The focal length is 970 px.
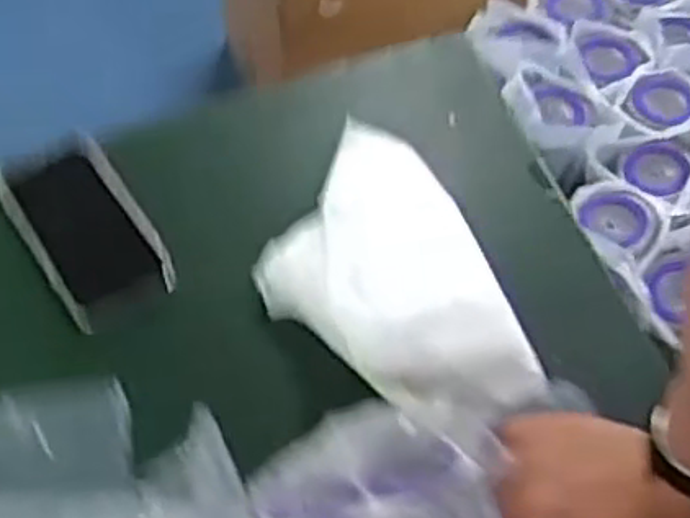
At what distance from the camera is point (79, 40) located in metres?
1.67

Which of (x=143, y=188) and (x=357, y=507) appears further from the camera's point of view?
(x=143, y=188)

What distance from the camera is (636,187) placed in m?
0.92

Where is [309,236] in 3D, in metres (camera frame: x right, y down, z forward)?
(-0.026, -0.017, 0.713)

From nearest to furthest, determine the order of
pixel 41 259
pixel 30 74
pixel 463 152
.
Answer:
pixel 41 259 < pixel 463 152 < pixel 30 74

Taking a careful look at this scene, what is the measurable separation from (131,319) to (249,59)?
1.13 m

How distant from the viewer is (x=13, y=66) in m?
1.64

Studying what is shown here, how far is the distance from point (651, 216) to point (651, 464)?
16.90 inches

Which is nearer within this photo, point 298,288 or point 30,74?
point 298,288

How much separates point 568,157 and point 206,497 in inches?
20.81

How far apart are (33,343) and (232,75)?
127.1 centimetres

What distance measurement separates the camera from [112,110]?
1776 millimetres

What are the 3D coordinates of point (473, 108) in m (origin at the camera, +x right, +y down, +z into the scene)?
(0.109, -0.127, 0.822)

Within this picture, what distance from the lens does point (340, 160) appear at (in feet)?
2.39

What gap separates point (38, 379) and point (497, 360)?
32.0cm

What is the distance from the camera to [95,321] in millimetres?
707

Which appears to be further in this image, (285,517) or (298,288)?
(298,288)

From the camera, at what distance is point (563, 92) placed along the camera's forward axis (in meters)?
0.97

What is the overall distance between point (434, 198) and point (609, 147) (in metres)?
0.34

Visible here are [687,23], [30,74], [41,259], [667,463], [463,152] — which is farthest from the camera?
[30,74]

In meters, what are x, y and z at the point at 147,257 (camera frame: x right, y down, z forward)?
(-0.149, -0.001, 0.734)

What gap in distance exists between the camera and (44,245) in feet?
2.40

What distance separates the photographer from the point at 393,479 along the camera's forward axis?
58.4cm
